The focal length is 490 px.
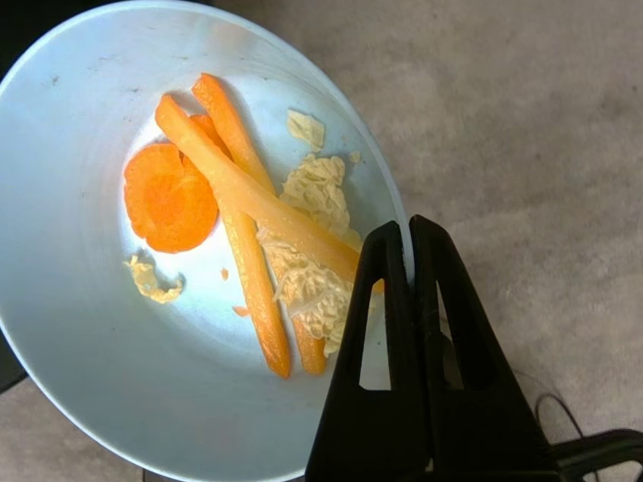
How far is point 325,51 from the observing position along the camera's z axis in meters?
0.720

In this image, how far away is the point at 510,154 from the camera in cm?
71.4

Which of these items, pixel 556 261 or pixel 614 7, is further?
pixel 556 261

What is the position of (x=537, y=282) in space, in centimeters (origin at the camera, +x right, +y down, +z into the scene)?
(34.8, 6.7, 76.8)

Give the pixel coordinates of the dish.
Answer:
[85, 359]

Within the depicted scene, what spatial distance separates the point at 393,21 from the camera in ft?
2.271

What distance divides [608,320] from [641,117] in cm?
32.3

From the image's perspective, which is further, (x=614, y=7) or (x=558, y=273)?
(x=558, y=273)

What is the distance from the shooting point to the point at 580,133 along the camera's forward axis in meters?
0.687

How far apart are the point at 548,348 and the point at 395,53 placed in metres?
0.536

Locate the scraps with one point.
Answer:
(243, 208)

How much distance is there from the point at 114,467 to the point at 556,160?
102.8 cm

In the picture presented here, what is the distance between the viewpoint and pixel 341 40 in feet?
2.339

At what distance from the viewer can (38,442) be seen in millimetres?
1068

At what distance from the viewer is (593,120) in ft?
2.228

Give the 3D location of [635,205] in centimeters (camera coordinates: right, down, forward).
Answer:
(47.0, -5.5, 70.4)

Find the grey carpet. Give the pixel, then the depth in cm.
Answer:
[547,133], 69.6 cm

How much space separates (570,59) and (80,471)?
1.200 meters

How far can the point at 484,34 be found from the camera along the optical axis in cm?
67.4
